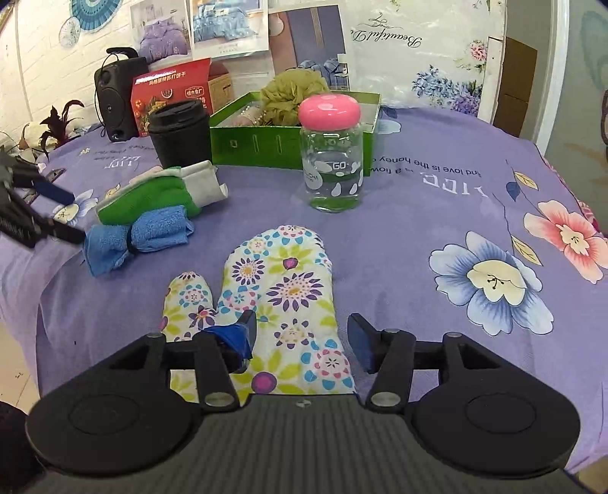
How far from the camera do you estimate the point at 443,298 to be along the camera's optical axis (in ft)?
0.710

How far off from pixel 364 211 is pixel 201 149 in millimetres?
223

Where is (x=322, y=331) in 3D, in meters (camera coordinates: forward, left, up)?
(0.174, -0.011, -0.053)

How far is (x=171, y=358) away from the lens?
7.9 centimetres

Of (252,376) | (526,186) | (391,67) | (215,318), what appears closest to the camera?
(252,376)

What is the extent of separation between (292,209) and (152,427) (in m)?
0.302

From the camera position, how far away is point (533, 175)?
0.379 m

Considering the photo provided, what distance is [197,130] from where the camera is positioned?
31.9 cm

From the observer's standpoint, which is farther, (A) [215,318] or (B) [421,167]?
(B) [421,167]

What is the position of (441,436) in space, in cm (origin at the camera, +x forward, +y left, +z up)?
(4.1, -2.7, -3.7)

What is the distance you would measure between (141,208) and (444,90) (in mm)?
613

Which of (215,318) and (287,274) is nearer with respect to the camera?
(215,318)

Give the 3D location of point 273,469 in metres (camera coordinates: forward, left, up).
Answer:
(0.037, 0.005, -0.038)

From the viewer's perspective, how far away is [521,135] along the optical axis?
117.4cm

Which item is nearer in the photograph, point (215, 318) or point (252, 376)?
point (252, 376)

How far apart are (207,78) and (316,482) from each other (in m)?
0.647

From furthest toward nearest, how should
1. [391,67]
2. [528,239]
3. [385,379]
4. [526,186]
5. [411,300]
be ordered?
[391,67] → [526,186] → [528,239] → [411,300] → [385,379]

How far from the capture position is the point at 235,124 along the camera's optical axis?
47.2cm

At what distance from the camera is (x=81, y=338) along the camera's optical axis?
0.648ft

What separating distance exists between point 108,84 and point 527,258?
2.971 feet

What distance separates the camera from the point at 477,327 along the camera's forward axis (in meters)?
0.191

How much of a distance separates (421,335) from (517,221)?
24.6 centimetres

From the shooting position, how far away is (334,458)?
0.040 metres
